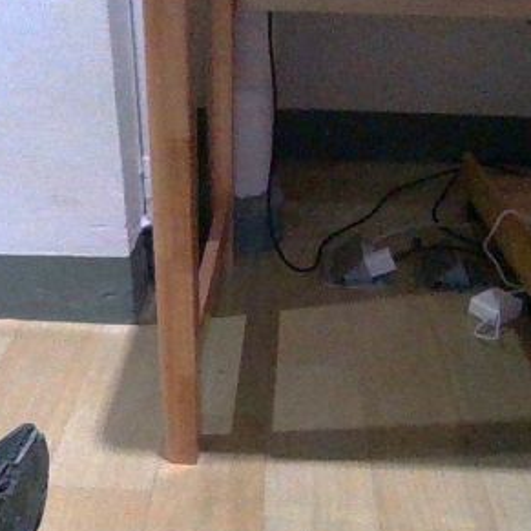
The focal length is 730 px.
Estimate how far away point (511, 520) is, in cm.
74.8
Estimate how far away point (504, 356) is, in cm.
99.6
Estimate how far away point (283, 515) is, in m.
0.75
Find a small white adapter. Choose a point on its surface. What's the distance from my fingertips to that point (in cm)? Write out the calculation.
Where the fingertips would meet: pixel (333, 459), depth ≈ 10.2 cm
Small white adapter: pixel (495, 305), depth ≈ 105.9 cm
Ahead = object depth − fingertip depth = 105.9 − 10.2 = 95.7 cm
Right of the fingertips ≈ 32.0 cm
Down from the fingertips ≈ -2.2 cm
Total distance = √(ahead² + right² + down²) = √(95.7² + 32.0² + (-2.2)²) = 100.9 cm
